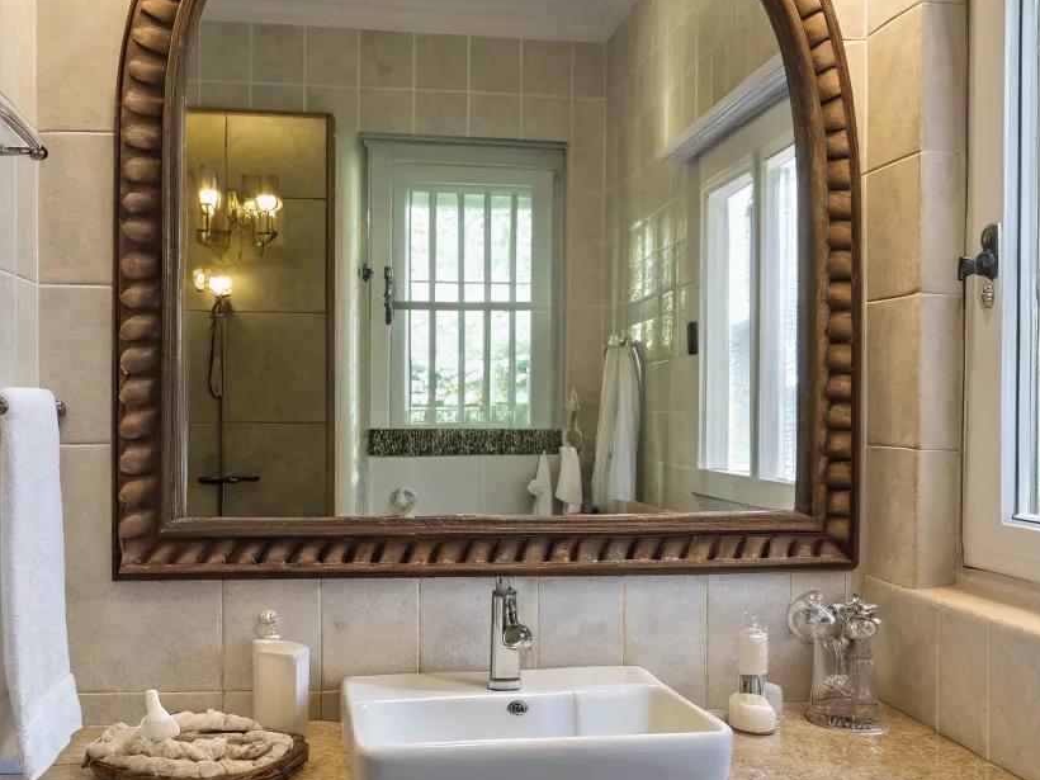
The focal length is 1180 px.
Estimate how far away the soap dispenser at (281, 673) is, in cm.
175.1
